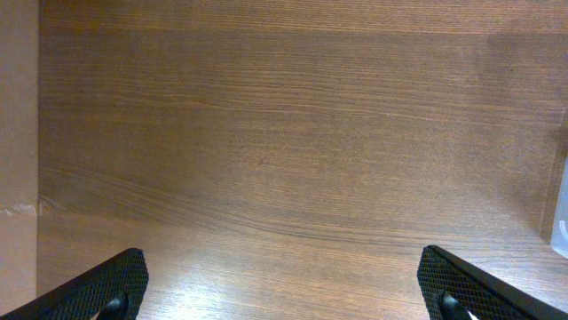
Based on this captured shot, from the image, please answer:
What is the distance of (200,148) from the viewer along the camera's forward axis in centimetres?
40.1

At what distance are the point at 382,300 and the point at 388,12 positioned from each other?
0.362 m

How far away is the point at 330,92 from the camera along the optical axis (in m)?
0.369

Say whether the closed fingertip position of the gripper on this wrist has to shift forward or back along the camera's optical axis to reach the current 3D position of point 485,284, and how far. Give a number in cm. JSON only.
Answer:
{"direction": "back", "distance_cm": 2.9}

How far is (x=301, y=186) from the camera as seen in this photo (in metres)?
0.380

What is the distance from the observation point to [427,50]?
0.347 meters

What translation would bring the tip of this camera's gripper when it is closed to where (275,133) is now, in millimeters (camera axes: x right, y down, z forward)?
(-12, -69, 288)

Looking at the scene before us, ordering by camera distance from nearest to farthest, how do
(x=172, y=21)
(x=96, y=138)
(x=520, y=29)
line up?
(x=520, y=29) < (x=172, y=21) < (x=96, y=138)

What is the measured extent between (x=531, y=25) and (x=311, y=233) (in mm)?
357

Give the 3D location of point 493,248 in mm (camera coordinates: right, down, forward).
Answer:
(252, 106, 344)

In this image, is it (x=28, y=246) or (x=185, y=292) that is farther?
(x=28, y=246)

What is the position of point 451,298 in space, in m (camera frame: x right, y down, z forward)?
(0.046, 0.038, 0.079)

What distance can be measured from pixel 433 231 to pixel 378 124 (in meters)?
0.148

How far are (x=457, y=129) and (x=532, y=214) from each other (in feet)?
0.431

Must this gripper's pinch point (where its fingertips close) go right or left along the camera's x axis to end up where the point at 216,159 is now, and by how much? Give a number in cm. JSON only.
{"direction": "left", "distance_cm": 9.4}

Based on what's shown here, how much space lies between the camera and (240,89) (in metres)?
0.388

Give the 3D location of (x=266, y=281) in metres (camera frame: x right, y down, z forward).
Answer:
(-0.025, 0.165, 0.393)

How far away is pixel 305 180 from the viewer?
379 mm

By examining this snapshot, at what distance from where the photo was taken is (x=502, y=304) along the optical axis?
0.060 metres

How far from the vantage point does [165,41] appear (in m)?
0.403

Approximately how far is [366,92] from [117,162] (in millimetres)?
366

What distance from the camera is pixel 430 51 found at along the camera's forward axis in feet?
1.138

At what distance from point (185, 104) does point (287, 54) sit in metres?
0.158

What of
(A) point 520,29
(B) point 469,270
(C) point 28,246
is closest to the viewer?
(B) point 469,270

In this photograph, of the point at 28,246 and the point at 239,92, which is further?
the point at 28,246

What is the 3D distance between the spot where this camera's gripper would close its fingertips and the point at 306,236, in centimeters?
29.6

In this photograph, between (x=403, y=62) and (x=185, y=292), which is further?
(x=185, y=292)
